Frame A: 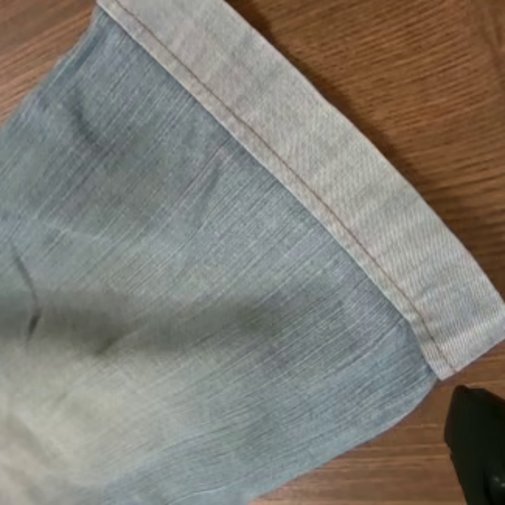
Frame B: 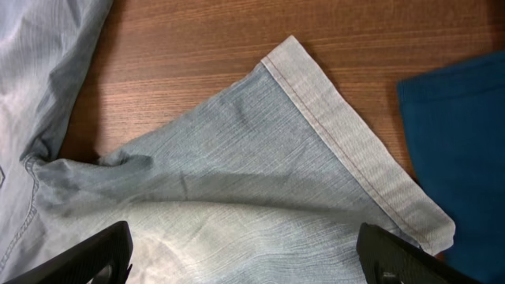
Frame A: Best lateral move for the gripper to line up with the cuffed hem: left.
